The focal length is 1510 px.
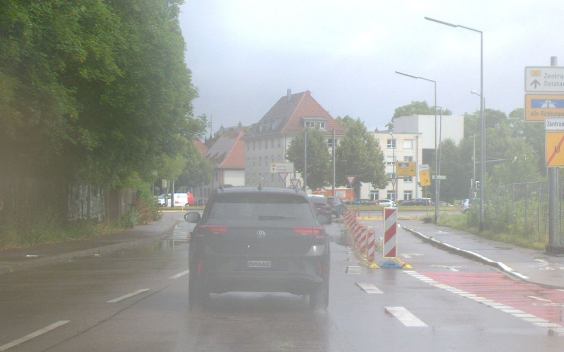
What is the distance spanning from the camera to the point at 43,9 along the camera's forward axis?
109 ft

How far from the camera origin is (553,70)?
3983cm

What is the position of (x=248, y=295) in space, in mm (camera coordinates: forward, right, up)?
(18081, -403, -1421)

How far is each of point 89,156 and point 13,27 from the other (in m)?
18.7

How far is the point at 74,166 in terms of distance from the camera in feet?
156

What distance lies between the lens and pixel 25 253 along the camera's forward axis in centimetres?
3549

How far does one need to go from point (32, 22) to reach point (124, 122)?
19.7 m

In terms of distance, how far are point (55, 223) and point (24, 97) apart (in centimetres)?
1542

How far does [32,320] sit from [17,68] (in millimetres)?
15479

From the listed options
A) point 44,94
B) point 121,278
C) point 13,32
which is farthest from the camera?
point 44,94

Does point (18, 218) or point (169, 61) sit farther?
point (169, 61)

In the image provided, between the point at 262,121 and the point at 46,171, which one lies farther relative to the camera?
the point at 46,171

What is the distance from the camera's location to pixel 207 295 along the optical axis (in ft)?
58.9

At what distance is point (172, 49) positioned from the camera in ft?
157

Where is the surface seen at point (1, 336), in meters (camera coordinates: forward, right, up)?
(15.62, -2.88, -1.64)

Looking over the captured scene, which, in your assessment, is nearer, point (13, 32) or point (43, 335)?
point (43, 335)

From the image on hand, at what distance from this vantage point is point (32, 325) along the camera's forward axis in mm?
16568

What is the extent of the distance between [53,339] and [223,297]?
3334mm

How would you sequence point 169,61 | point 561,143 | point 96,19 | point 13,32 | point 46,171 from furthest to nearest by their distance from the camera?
point 46,171 > point 169,61 > point 96,19 > point 561,143 > point 13,32

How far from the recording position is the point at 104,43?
41216 millimetres

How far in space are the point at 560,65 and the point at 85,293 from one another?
24.5 m

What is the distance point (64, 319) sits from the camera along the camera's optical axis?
17.2m

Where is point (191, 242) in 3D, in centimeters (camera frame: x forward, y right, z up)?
(1801, -108, -79)
